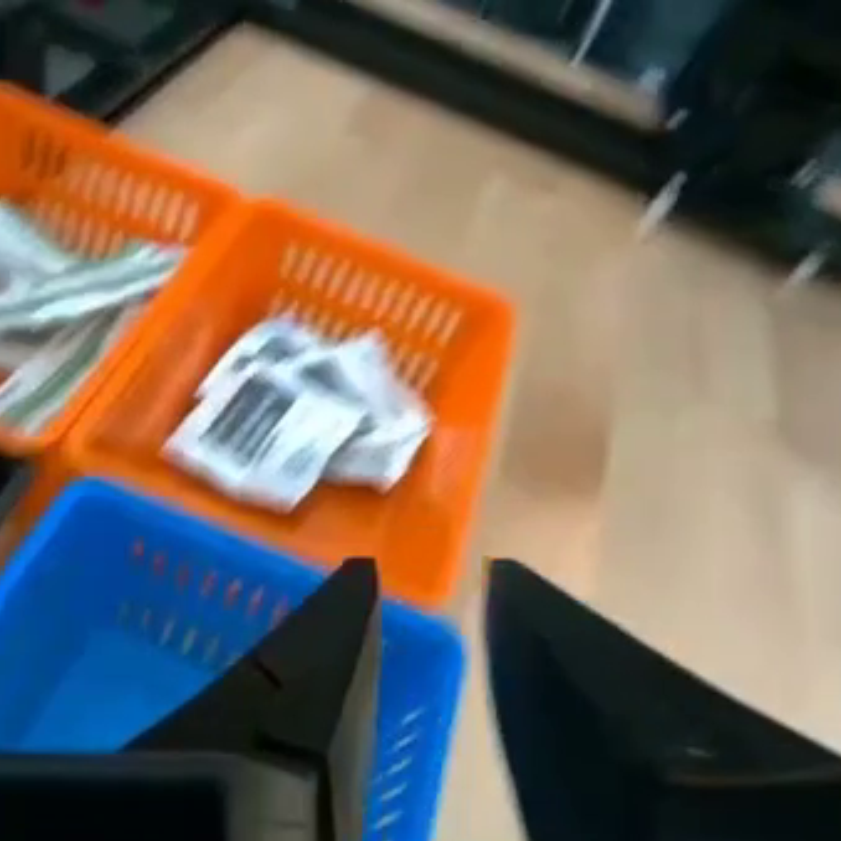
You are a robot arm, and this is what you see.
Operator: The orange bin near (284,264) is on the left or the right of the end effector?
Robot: Looks like left.
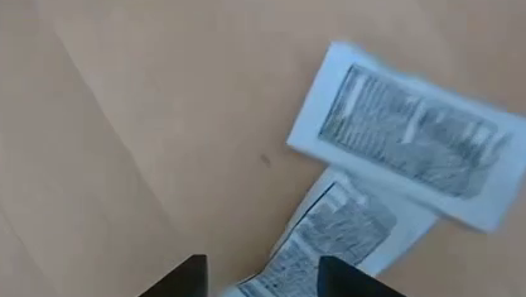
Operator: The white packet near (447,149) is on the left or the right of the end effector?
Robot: Looks like right.
